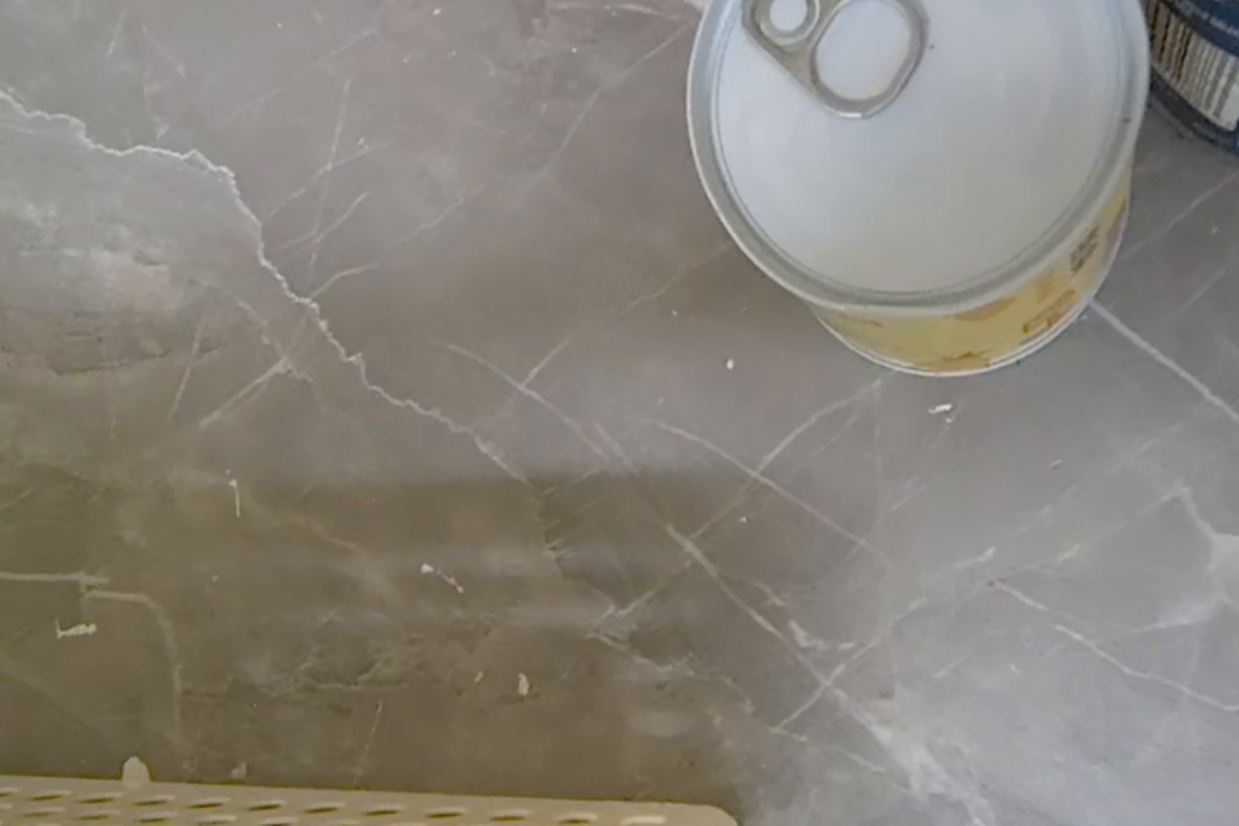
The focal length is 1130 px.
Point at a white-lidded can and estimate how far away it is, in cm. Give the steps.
Location: (917, 57)
Edge pixels: (691, 61), (1135, 142)
Apparent size = √((1135 − 691)² + (142 − 61)²) = 451 px
Physical size ≈ 7.6 cm
Distance = focal length × physical size ÷ apparent size = 1130 × 7.6 ÷ 451 = 19.0 cm
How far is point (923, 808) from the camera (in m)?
0.236
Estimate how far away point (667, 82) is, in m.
0.267
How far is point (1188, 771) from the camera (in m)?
0.224
